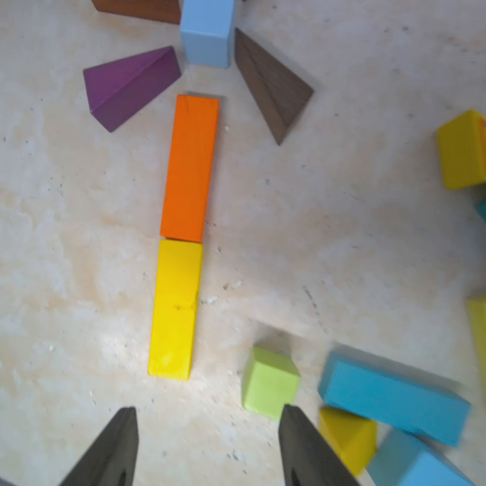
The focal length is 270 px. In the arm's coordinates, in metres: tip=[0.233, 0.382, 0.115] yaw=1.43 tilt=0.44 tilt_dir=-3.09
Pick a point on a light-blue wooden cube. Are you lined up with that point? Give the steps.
Light-blue wooden cube: pixel (206, 34)
Where the gripper would land: (225, 328)
Gap right in the image ≈ -0.010 m
Gap up in the image ≈ 0.173 m
Image right, in the arm's axes = (cos(yaw), sin(yaw)) = (cos(1.43), sin(1.43)) = (0.140, 0.990)
Image up, in the arm's axes = (-sin(yaw), cos(yaw)) = (-0.990, 0.140)
Move = gap right × image right + gap up × image up = -0.010 × (0.140, 0.990) + 0.173 × (-0.990, 0.140) = (-0.173, 0.014) m
Target = tip + move = (0.233, 0.382) + (-0.173, 0.014) = (0.060, 0.396) m
Length of the move = √((-0.173)² + 0.014²) = 0.174 m
Lined up (within 0.02 m)? 0.174 ≥ 0.02, so no
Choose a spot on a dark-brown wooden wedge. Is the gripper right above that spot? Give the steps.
Dark-brown wooden wedge: pixel (273, 88)
Where the gripper would land: (225, 328)
Gap right in the image ≈ 0.029 m
Gap up in the image ≈ 0.143 m
Image right, in the arm's axes = (cos(yaw), sin(yaw)) = (cos(1.43), sin(1.43)) = (0.140, 0.990)
Image up, in the arm's axes = (-sin(yaw), cos(yaw)) = (-0.990, 0.140)
Move = gap right × image right + gap up × image up = 0.029 × (0.140, 0.990) + 0.143 × (-0.990, 0.140) = (-0.138, 0.049) m
Target = tip + move = (0.233, 0.382) + (-0.138, 0.049) = (0.095, 0.431) m
Length of the move = √((-0.138)² + 0.049²) = 0.146 m
Lined up (within 0.02 m)? 0.146 ≥ 0.02, so no
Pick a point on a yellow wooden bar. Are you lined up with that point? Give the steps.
Yellow wooden bar: pixel (174, 310)
Where the gripper would land: (225, 328)
Gap right in the image ≈ -0.033 m
Gap up in the image ≈ 0.015 m
Image right, in the arm's axes = (cos(yaw), sin(yaw)) = (cos(1.43), sin(1.43)) = (0.140, 0.990)
Image up, in the arm's axes = (-sin(yaw), cos(yaw)) = (-0.990, 0.140)
Move = gap right × image right + gap up × image up = -0.033 × (0.140, 0.990) + 0.015 × (-0.990, 0.140) = (-0.019, -0.031) m
Target = tip + move = (0.233, 0.382) + (-0.019, -0.031) = (0.214, 0.351) m
Length of the move = √((-0.019)² + (-0.031)²) = 0.036 m
Lined up (within 0.02 m)? 0.036 ≥ 0.02, so no
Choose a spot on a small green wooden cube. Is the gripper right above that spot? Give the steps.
Small green wooden cube: pixel (269, 380)
Where the gripper would land: (225, 328)
Gap right in the image ≈ 0.029 m
Gap up in the image ≈ -0.022 m
Image right, in the arm's axes = (cos(yaw), sin(yaw)) = (cos(1.43), sin(1.43)) = (0.140, 0.990)
Image up, in the arm's axes = (-sin(yaw), cos(yaw)) = (-0.990, 0.140)
Move = gap right × image right + gap up × image up = 0.029 × (0.140, 0.990) + (-0.022) × (-0.990, 0.140) = (0.026, 0.026) m
Target = tip + move = (0.233, 0.382) + (0.026, 0.026) = (0.259, 0.408) m
Length of the move = √(0.026² + 0.026²) = 0.037 m
Lined up (within 0.02 m)? 0.037 ≥ 0.02, so no
